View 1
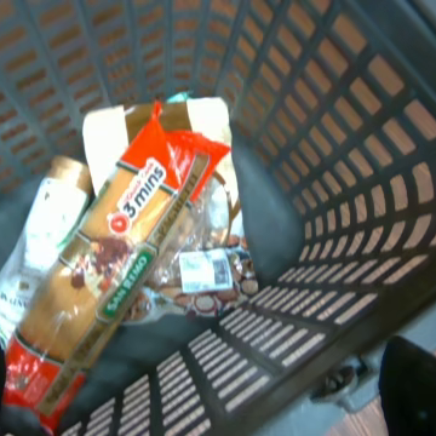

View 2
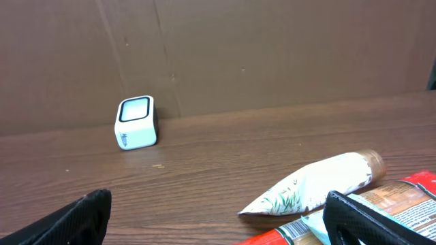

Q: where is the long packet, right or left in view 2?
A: Right.
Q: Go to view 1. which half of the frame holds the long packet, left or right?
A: Left.
